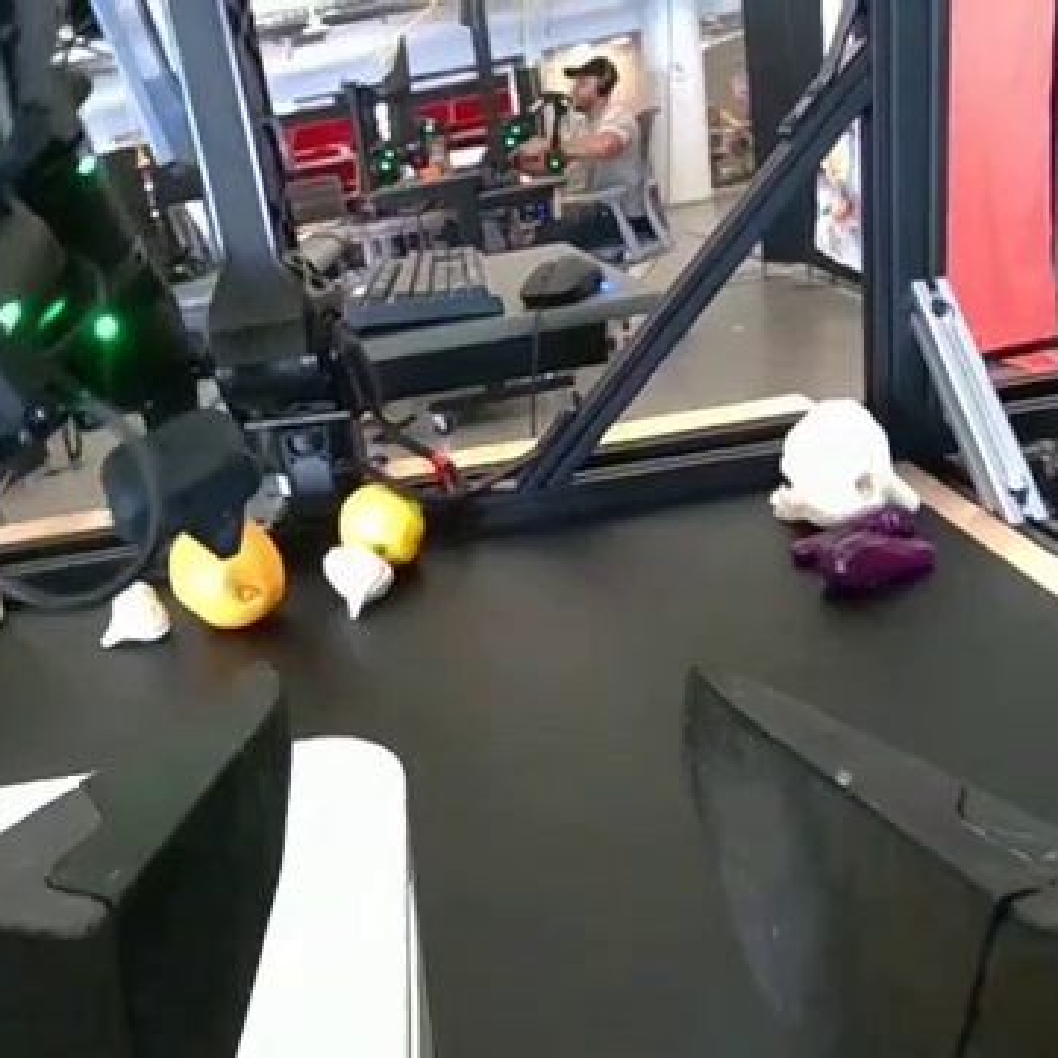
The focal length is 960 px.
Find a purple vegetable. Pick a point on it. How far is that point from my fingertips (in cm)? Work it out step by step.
Where the fingertips would meet: at (493, 704), depth ≈ 11.0 cm
Purple vegetable: at (877, 559), depth ≈ 43.2 cm
Ahead = object depth − fingertip depth = 43.2 − 11.0 = 32.2 cm
Right of the fingertips ≈ 20.5 cm
Down from the fingertips ≈ -0.9 cm
Straight-line distance = √(ahead² + right² + down²) = √(32.2² + 20.5² + (-0.9)²) = 38.2 cm
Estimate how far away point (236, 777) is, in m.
0.081
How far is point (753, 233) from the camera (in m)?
0.525
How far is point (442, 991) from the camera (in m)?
0.269
